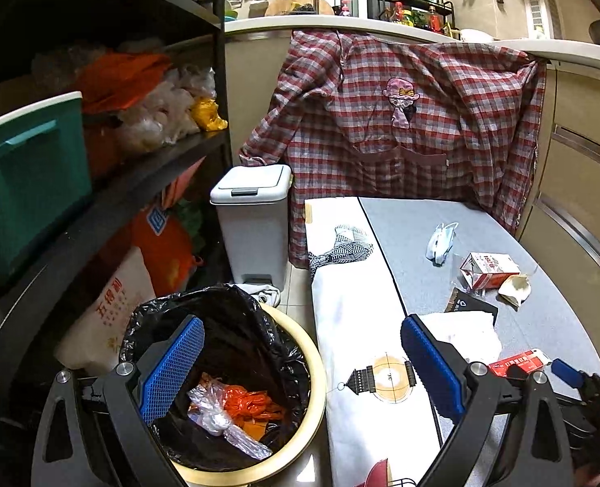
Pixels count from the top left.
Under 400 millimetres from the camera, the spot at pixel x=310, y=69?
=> No.
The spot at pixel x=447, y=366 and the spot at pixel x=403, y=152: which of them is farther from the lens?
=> The spot at pixel x=403, y=152 is more distant.
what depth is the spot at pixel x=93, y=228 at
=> Estimated at 228 millimetres.
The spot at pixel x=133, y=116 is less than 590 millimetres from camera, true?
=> Yes.
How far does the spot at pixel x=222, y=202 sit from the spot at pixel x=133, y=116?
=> It's about 301 millimetres.
